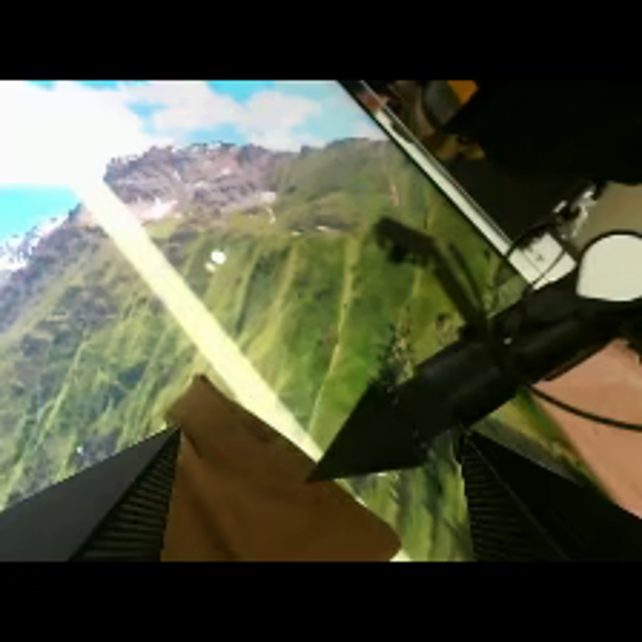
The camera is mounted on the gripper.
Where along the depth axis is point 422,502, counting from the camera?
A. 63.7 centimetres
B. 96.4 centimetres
A.
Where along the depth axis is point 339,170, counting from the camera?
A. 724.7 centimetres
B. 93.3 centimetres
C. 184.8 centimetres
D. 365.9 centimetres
B.
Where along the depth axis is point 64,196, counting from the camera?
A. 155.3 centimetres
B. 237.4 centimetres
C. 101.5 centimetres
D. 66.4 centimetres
D.
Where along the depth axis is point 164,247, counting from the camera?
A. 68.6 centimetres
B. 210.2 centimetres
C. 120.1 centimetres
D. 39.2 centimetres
A.
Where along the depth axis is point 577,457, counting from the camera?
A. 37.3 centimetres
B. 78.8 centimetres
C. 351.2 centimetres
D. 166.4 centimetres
B.
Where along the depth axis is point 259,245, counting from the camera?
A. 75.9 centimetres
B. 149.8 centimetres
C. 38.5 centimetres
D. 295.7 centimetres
A.
